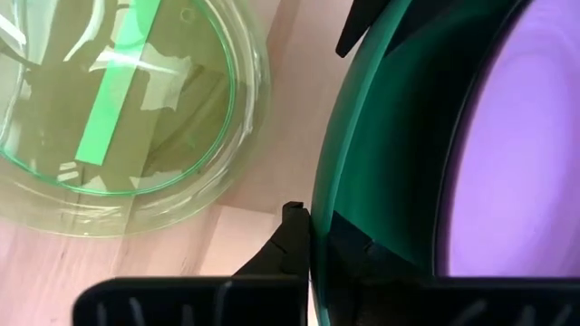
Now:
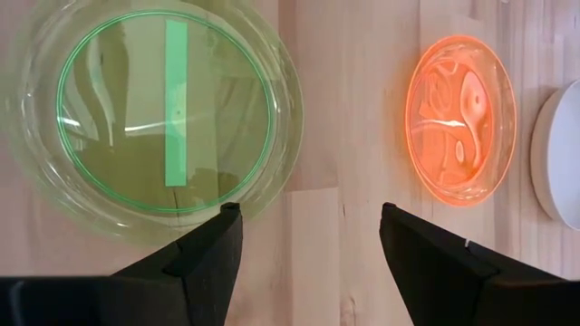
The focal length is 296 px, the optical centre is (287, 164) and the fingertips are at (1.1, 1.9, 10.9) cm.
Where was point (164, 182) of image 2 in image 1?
[75, 153]
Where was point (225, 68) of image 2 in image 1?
[195, 49]
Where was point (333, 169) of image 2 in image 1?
[277, 197]
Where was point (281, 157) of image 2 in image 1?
[222, 169]
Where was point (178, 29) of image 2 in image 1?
out of view
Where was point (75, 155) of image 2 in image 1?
out of view
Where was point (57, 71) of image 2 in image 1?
out of view
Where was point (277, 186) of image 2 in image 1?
[209, 195]
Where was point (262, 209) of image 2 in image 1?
[188, 215]
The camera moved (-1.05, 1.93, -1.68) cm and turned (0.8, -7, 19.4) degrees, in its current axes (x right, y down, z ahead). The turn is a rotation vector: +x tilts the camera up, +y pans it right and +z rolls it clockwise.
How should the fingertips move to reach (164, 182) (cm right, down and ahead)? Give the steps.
In image 1: (75, 153)
Lens distortion: small
Corrected for the turn = (75, 153) rotated by (-0.8, 7, -19.4) degrees = (133, 218)
Disparity in y = 218 - 182 = 36 px
Pixels from centre = 218 - 164 = 54 px
Depth = (focal length · move down - pixels from centre · move ahead) / disparity = (296 · 1.93 - 54 · (-1.68)) / 36 = (571.28 - (-90.72)) / 36 = 662 / 36 = 18.4 cm
Right of the camera = (x - centre x) · depth / focal length = (164 - 287) · 18.4 / 296 = -7.6 cm
Down from the camera = (y - centre y) · depth / focal length = (182 - 164) · 18.4 / 296 = 1.1 cm
Offset = (right, down, depth) - fingertips = (-7.6, 1.1, 18.4) - (1.1, 1.9, 10.9) = (-8.7, -0.8, 7.5) cm
Is that point where the fingertips would close? no
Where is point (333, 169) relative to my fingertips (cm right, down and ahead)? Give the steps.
In image 1: (277, 197)
Lens distortion: small
Corrected for the turn = (277, 197) rotated by (-0.8, 7, -19.4) degrees = (325, 197)
Disparity in y = 197 - 169 = 28 px
Pixels from centre = 197 - 164 = 33 px
Depth = (focal length · move down - pixels from centre · move ahead) / disparity = (296 · 1.93 - 33 · (-1.68)) / 28 = (571.28 - (-55.44)) / 28 = 626.72 / 28 = 22.4 cm
Right of the camera = (x - centre x) · depth / focal length = (333 - 287) · 22.4 / 296 = 3.5 cm
Down from the camera = (y - centre y) · depth / focal length = (169 - 164) · 22.4 / 296 = 0.4 cm
Offset = (right, down, depth) - fingertips = (3.5, 0.4, 22.4) - (1.1, 1.9, 10.9) = (2.4, -1.5, 11.5) cm
Is that point where the fingertips would close? no
